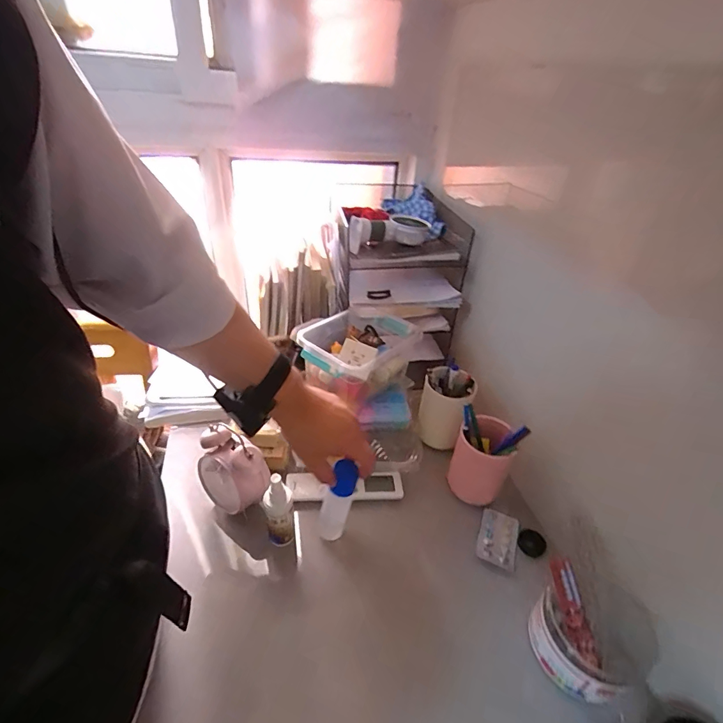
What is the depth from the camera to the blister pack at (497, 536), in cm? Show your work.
Edge pixels: (504, 513), (493, 565)
Real size across the view: about 8.1 cm
Size in the image = sqrt((504 - 493)^2 + (565 - 513)^2) = 53 px
Focal length: about 400 px
Distance from the camera = focal length * real size / size in the image = 400 * 8.1 / 53 = 61.1 cm
